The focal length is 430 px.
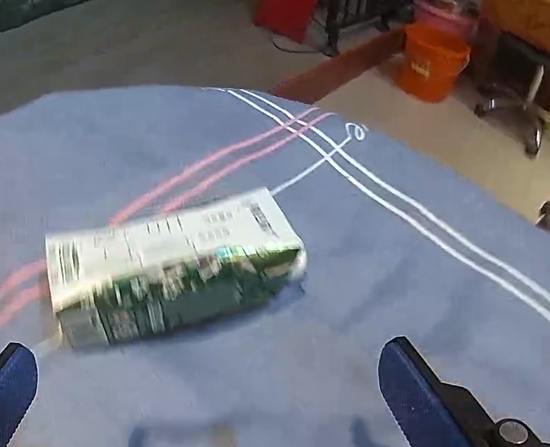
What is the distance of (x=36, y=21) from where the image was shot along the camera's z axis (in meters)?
1.688

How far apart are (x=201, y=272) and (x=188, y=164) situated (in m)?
0.125

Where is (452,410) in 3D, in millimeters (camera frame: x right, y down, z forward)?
(39, 39, 80)

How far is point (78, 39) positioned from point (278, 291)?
1735 mm

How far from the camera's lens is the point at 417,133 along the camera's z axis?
1510 mm

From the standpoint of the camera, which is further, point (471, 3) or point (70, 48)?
point (471, 3)

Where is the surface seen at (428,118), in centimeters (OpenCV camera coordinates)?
(62.0, -41.2, 160.0)

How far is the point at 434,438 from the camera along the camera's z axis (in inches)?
3.18

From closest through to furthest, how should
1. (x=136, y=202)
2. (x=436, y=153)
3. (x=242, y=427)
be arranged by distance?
1. (x=242, y=427)
2. (x=136, y=202)
3. (x=436, y=153)

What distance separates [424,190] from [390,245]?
0.212 feet

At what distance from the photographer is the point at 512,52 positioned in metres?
1.713

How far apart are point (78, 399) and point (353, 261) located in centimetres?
17.5

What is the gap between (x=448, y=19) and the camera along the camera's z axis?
1655mm

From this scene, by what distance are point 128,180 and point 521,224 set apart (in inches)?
11.54

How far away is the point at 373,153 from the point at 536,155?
160.6 centimetres

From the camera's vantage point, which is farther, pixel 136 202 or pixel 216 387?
pixel 136 202

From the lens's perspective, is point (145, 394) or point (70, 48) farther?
point (70, 48)

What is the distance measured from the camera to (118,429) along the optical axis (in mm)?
177

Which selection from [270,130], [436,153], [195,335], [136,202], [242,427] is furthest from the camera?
[436,153]

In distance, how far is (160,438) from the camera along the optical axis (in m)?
0.177

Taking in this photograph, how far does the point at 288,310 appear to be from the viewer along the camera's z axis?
0.234 metres

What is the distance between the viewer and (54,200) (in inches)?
10.40

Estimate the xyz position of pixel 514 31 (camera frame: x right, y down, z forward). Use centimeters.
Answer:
(94.7, -71.5, 133.9)
